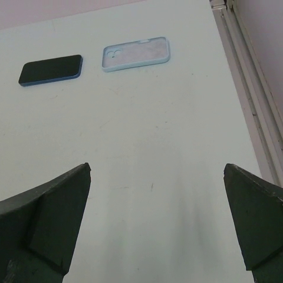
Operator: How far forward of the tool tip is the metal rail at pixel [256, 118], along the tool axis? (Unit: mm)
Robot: ~210 mm
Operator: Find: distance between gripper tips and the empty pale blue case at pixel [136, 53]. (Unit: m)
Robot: ~0.425 m
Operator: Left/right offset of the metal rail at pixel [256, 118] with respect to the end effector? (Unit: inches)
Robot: 6.9 in to the right
